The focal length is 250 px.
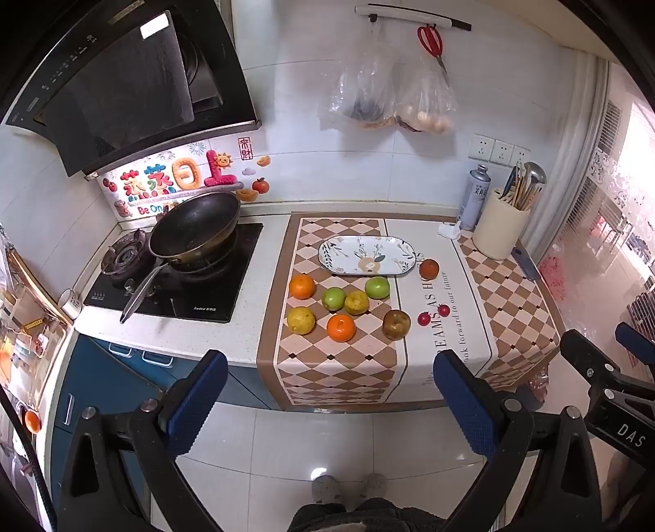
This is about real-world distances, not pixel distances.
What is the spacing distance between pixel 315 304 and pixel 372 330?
157 mm

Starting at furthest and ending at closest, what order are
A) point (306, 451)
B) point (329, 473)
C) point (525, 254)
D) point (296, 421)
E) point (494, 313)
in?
point (296, 421)
point (306, 451)
point (329, 473)
point (525, 254)
point (494, 313)

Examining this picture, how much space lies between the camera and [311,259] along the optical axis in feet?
2.400

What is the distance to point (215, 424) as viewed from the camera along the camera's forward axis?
1.078m

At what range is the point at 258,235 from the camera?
81.7cm

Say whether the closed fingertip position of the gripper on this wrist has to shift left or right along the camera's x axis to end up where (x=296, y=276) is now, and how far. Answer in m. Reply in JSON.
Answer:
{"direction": "left", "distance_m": 0.084}

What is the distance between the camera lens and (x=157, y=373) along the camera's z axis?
0.841 metres

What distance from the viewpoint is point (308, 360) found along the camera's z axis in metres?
0.524

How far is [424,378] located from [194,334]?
1.946 feet

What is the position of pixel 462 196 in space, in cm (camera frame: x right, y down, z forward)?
(49.8, -30.2, 80.6)

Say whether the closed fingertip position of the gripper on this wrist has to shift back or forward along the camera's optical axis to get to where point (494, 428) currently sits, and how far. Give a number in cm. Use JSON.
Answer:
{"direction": "back", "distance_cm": 7.2}

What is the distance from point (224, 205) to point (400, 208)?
0.612 meters

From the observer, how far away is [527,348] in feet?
1.619

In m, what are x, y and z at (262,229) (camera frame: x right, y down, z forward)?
(-0.232, -0.167, 0.839)

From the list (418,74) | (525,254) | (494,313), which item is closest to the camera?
(418,74)

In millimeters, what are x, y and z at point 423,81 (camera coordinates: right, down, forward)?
(241, -503, 462)

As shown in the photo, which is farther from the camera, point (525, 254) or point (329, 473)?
point (329, 473)

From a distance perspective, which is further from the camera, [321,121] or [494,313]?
[321,121]

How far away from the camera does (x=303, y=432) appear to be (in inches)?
41.96

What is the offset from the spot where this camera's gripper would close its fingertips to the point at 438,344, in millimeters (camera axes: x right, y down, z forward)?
(255, 123, 403)

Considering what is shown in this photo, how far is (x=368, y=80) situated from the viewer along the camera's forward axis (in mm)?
456

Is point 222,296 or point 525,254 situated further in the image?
point 525,254

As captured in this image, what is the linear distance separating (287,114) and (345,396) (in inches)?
32.97

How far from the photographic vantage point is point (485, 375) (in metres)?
0.566

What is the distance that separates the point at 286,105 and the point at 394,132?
335 mm

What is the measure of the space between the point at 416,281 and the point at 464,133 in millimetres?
515

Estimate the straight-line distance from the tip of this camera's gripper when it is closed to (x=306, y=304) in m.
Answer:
0.500
